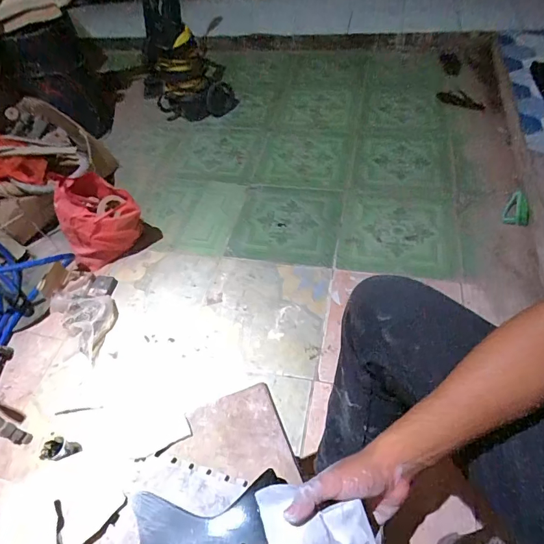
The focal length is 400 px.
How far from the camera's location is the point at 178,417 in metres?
1.07

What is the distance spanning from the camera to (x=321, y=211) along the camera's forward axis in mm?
1501

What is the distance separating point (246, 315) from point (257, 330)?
0.07 meters

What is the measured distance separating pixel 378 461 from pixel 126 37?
217.0cm

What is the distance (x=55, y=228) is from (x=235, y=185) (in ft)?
2.26

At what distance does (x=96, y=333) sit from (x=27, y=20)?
121.4 cm

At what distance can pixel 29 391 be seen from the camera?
45.57 inches

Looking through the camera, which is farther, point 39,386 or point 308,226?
point 308,226

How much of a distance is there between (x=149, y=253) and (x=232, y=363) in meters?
0.55

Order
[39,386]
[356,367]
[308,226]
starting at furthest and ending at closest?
[308,226]
[39,386]
[356,367]

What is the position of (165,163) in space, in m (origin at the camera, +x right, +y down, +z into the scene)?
(-0.453, -0.462, 1.717)

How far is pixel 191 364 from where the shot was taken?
1175 millimetres

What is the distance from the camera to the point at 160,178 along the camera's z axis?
1671 mm

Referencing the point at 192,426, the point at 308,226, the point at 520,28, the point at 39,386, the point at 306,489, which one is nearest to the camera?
the point at 306,489

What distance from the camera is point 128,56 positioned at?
6.594 feet

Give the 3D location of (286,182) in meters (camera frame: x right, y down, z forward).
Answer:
(0.058, -0.360, 1.620)

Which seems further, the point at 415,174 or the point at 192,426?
the point at 415,174

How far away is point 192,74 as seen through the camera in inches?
71.35

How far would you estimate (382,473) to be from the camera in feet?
1.31

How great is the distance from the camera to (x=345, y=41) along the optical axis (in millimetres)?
2138

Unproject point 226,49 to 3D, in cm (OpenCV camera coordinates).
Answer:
(-26.2, -127.3, 231.7)

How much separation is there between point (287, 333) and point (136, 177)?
95.1 cm

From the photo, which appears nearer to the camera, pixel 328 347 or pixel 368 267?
pixel 328 347
